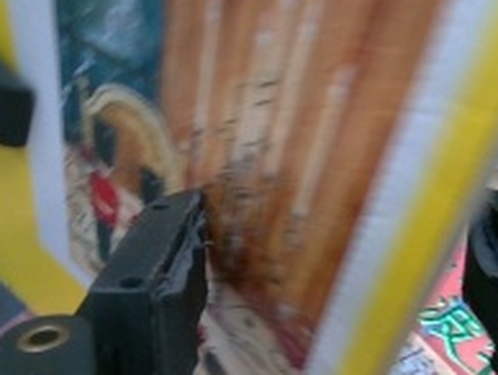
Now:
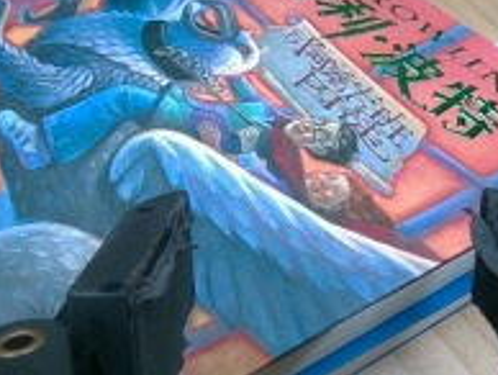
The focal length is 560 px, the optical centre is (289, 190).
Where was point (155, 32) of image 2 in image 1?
hidden
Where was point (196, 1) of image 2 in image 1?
hidden
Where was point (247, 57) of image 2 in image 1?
hidden
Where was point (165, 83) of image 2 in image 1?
hidden
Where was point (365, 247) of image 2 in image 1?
out of view
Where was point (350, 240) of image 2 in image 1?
out of view
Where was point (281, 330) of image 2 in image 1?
out of view
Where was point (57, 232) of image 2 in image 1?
out of view
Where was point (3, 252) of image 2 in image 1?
out of view
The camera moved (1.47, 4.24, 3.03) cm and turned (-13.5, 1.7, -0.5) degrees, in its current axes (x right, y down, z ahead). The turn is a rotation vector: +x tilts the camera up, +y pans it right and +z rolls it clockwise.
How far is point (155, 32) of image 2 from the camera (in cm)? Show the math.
Same point in image 1: hidden, so can't triangulate
Depth ≈ 18.4 cm
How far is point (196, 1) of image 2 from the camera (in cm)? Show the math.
Same point in image 1: hidden, so can't triangulate
Depth ≈ 19.9 cm
